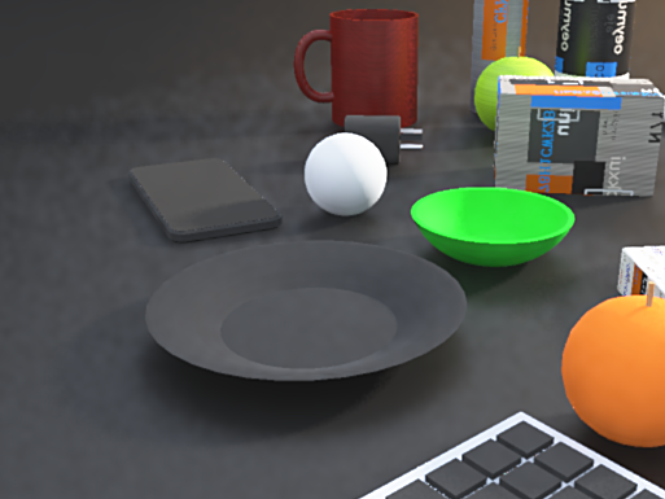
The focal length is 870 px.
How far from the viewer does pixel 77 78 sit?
1.074 meters

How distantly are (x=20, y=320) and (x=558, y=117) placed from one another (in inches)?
15.30

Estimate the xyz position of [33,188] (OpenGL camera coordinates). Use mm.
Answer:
(-226, 46, -682)

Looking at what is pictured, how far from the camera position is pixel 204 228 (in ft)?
1.882

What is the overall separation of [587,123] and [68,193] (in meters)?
0.390

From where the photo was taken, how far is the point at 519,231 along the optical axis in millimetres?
563

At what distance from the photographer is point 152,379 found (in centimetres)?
41.4

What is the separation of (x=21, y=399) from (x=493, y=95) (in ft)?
1.678

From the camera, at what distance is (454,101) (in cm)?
94.3

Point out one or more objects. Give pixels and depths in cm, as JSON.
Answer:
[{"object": "phone", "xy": [202, 200], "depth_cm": 62.5}, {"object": "plug", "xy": [384, 135], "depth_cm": 71.0}, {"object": "box", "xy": [577, 135], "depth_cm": 63.1}]

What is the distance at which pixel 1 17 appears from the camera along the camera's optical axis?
5.171 ft

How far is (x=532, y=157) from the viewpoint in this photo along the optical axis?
64.3cm

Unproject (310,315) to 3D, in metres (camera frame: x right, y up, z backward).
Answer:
(-0.011, -0.035, -0.462)

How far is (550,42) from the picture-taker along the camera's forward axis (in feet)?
4.317
